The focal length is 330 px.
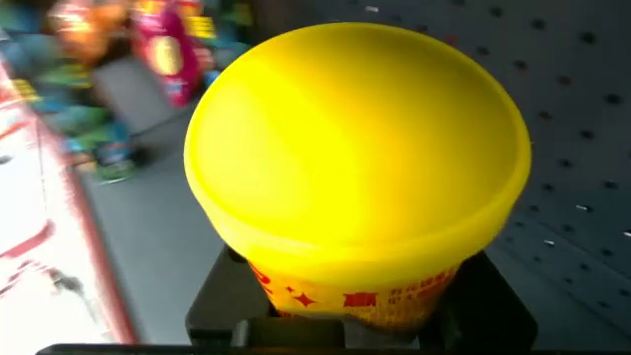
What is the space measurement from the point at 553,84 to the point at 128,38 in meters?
0.687

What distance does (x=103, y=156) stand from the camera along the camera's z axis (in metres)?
0.362

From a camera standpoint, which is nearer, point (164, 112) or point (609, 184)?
point (609, 184)

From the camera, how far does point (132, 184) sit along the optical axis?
38.8cm

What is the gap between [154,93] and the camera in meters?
0.529

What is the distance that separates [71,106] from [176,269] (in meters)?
0.187

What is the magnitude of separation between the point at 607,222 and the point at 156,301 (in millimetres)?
355

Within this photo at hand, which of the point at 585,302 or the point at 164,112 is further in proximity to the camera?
the point at 164,112

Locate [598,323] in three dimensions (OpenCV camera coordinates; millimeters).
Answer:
(218, 112, 254)

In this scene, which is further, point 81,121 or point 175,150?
point 175,150

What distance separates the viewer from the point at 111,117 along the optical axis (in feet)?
1.151

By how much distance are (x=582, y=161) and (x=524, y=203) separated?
0.193 feet

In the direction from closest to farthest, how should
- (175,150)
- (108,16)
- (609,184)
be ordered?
(609,184)
(175,150)
(108,16)

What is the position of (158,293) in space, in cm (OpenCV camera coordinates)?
(-14.0, 10.4, 29.4)

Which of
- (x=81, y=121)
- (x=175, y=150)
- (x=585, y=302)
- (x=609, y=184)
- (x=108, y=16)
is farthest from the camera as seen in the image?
(x=108, y=16)

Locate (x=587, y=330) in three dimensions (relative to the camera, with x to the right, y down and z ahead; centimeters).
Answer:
(20.9, 11.7, 25.2)

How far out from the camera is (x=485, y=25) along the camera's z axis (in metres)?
0.233

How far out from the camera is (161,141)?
438 millimetres

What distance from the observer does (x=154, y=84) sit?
1.800ft

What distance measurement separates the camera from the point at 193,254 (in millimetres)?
320

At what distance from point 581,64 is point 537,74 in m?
0.025

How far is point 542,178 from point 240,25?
326 millimetres

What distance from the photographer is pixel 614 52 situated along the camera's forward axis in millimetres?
183
